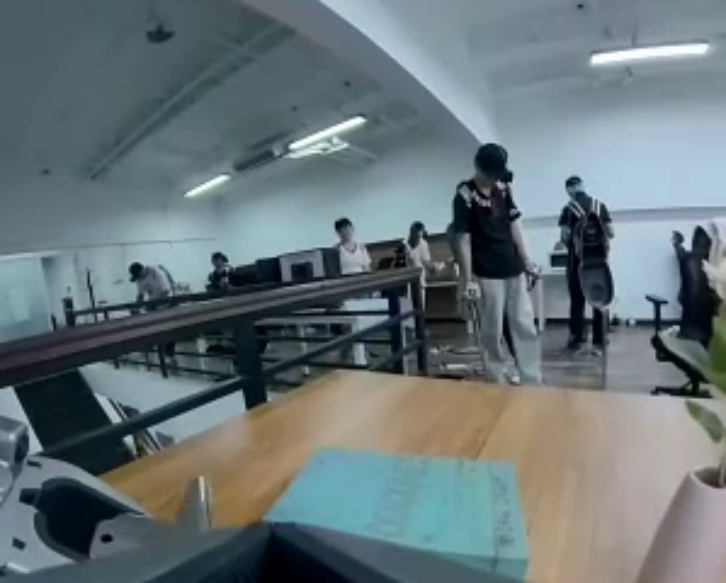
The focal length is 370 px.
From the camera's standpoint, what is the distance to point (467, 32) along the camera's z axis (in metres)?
3.390

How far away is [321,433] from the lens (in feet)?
1.944

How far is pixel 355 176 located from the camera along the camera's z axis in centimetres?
563.0

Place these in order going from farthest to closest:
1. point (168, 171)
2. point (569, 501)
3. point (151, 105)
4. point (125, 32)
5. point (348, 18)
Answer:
point (168, 171) > point (151, 105) > point (125, 32) > point (348, 18) > point (569, 501)

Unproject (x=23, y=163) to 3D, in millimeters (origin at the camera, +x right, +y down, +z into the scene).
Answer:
(-4528, -2018, 3682)

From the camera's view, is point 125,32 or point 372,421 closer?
point 372,421

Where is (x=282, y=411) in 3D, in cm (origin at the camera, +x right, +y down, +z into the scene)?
(-15.7, 24.3, 70.4)

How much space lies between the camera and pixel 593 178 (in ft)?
13.523

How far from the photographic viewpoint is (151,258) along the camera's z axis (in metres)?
4.849

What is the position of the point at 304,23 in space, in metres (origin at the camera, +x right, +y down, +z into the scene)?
(-0.194, -1.178, 1.455)

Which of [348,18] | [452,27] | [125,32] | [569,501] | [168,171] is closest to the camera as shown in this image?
[569,501]

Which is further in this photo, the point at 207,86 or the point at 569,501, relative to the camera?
the point at 207,86

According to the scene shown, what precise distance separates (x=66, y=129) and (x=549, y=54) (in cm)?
554.2

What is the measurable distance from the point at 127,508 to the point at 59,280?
5.598 meters

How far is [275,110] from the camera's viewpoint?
4.433 meters

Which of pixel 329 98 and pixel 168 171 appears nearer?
pixel 329 98

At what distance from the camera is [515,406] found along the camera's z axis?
0.670 m

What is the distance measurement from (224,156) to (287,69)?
2.142m

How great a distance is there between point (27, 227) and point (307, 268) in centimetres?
426.1

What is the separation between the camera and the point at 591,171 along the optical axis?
162.37 inches

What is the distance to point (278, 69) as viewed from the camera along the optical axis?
358.1 centimetres

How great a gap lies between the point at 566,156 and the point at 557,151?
12.8cm

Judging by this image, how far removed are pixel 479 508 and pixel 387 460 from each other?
0.447 feet
